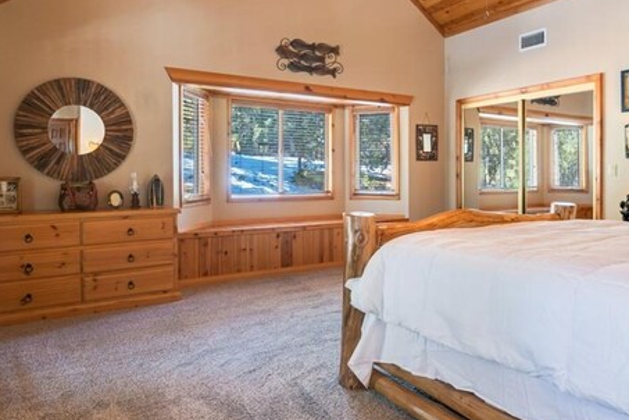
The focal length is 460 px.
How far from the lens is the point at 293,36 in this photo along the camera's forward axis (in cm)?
515

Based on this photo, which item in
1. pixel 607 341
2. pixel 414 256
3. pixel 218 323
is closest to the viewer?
pixel 607 341

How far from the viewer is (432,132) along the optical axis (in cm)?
624

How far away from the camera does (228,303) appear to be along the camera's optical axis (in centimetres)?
424

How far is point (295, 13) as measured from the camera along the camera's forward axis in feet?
16.9

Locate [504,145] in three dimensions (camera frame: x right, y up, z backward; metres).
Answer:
(2.44, 0.83, -5.81)

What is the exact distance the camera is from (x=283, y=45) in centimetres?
510

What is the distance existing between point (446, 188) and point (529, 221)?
360 centimetres

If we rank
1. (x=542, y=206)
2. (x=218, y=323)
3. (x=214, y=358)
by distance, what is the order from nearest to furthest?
1. (x=214, y=358)
2. (x=218, y=323)
3. (x=542, y=206)

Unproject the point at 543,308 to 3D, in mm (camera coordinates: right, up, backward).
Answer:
(748, -317, -1509)

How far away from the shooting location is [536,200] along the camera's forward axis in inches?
219

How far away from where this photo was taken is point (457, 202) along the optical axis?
6.29 metres

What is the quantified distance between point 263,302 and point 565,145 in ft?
12.4

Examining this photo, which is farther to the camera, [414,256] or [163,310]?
[163,310]

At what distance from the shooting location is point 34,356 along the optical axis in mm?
3061

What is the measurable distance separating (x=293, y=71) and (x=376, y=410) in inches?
153

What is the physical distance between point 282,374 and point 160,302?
1932 millimetres

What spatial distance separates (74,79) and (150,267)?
180cm

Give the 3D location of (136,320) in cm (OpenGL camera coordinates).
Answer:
(-141, -87, -377)

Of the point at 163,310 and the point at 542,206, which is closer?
the point at 163,310

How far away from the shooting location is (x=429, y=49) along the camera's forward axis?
6145mm

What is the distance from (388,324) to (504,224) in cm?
100

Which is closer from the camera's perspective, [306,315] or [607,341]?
[607,341]
